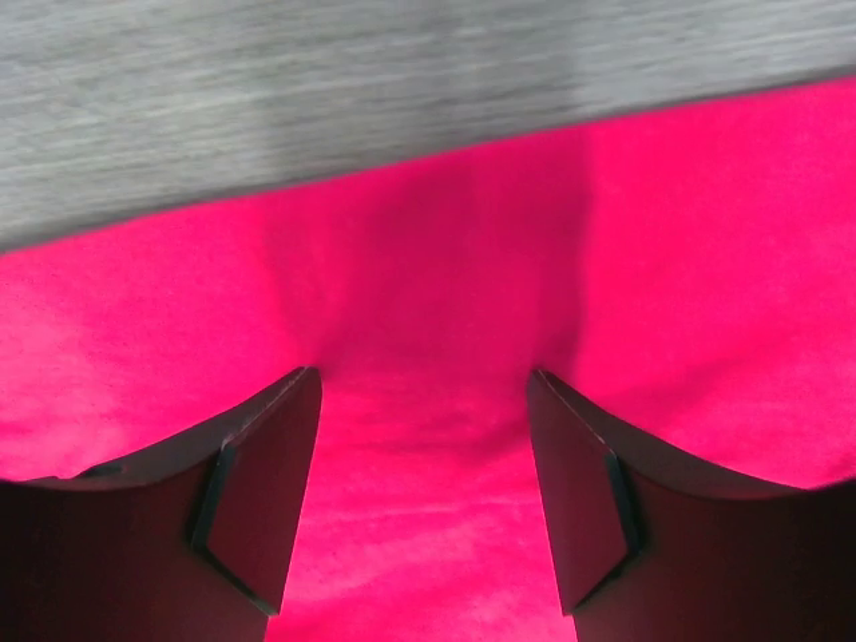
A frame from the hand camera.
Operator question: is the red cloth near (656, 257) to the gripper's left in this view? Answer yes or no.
no
